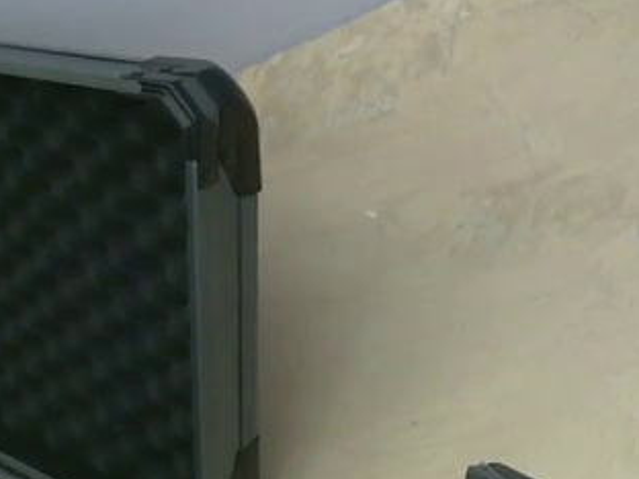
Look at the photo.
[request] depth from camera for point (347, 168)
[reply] 51.9cm, roughly.
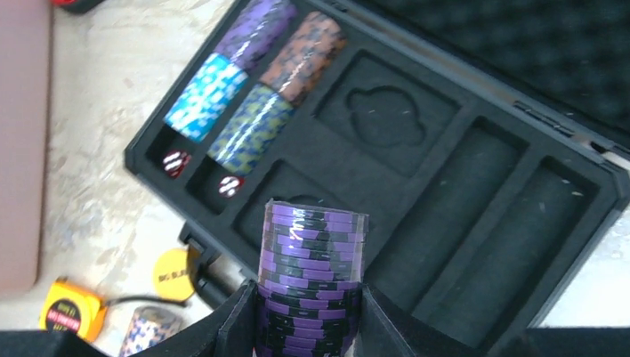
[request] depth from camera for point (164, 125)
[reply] 33.1cm, roughly.
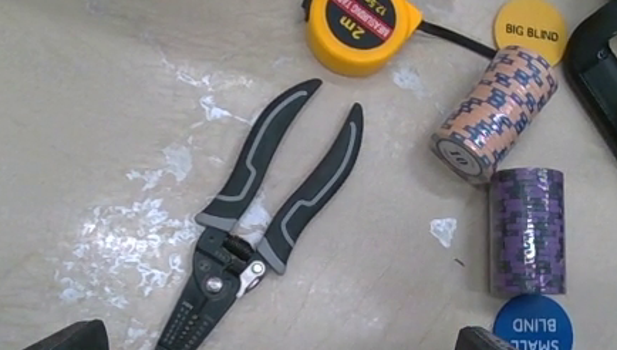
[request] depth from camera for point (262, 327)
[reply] 33.0cm, roughly.
